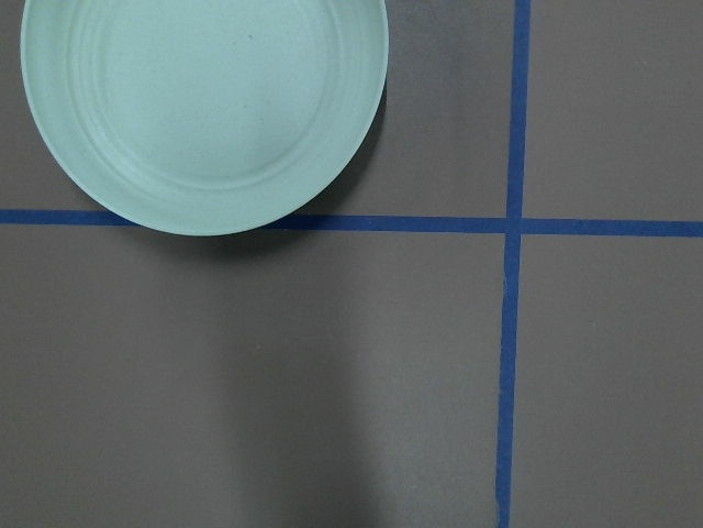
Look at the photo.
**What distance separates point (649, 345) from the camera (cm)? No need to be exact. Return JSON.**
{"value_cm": 33}

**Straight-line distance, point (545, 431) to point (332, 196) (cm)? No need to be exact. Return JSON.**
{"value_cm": 21}

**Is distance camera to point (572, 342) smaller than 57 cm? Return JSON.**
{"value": true}

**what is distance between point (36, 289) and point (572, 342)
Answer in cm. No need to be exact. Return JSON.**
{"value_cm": 37}

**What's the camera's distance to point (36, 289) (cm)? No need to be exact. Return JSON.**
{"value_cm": 35}

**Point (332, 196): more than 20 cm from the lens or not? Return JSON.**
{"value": true}

